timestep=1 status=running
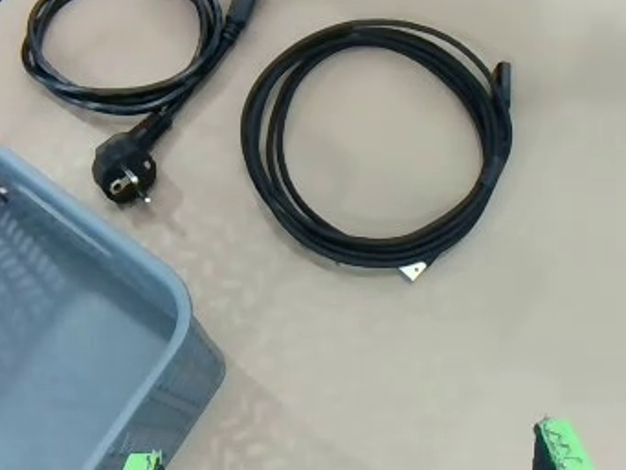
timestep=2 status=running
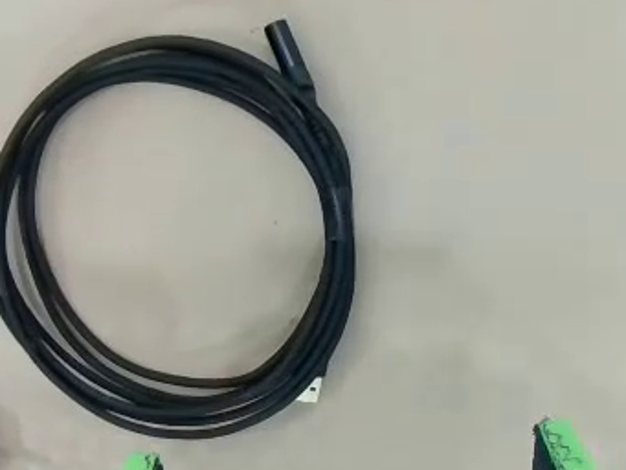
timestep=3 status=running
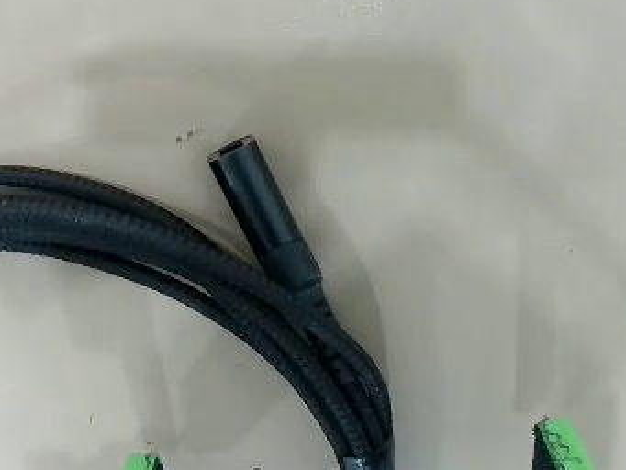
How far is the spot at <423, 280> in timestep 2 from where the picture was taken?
About 27.6 centimeters.
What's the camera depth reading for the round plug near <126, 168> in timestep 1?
The depth is 39.1 centimeters.
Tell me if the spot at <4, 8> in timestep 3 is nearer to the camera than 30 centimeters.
Yes
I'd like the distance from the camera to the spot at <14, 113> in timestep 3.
Maybe 13.4 centimeters.
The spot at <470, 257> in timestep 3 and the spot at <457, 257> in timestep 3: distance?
Around 0.3 centimeters, point to point.
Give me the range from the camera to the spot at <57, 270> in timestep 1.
Somewhere near 40.4 centimeters.
